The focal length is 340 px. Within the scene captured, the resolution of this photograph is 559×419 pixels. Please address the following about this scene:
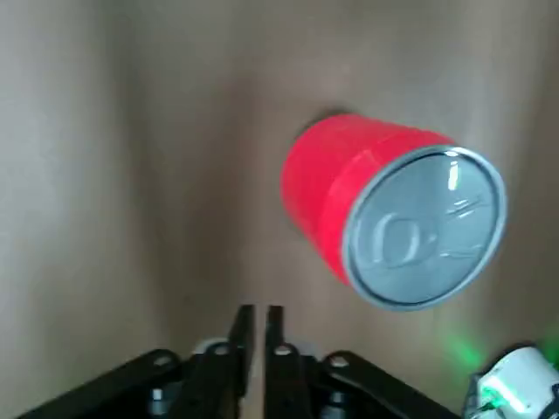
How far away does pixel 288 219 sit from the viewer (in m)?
0.50

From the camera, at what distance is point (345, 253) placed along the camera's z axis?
0.30 m

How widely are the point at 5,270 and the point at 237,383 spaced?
1.507 feet

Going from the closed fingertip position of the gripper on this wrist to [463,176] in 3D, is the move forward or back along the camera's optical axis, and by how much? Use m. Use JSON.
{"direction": "forward", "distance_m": 0.137}

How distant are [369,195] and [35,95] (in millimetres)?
378

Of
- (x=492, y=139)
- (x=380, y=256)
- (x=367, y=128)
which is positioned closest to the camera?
(x=380, y=256)

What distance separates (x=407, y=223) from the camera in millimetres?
297

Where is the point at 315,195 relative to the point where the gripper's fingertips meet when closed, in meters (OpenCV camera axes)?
(0.043, -0.070, 0.188)

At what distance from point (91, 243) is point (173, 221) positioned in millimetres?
110

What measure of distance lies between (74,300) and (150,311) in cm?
10.2

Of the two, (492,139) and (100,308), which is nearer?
(100,308)

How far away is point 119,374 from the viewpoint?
96 mm

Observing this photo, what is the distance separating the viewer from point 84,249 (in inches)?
17.56

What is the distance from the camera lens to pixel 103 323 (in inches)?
19.26

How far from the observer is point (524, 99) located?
1.701 feet

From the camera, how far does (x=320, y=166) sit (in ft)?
1.17

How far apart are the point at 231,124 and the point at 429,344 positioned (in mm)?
563

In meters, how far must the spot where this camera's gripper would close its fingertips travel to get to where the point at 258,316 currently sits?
0.41

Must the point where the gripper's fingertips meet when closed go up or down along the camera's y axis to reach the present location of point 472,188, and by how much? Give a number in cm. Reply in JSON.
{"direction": "up", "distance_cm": 7.3}

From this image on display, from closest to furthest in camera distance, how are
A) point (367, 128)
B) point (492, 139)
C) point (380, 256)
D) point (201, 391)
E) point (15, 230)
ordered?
point (201, 391) < point (380, 256) < point (367, 128) < point (15, 230) < point (492, 139)

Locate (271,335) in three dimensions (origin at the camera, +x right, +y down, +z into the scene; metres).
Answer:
(-0.004, 0.047, 0.131)

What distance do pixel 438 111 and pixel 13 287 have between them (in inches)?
25.00

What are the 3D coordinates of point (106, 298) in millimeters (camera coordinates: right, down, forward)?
(-247, 120, 477)

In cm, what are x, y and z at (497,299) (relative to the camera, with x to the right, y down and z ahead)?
(42.7, 16.9, 66.3)

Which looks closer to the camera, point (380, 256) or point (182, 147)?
point (380, 256)

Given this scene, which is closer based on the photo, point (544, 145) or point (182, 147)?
point (182, 147)

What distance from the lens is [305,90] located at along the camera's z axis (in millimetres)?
440
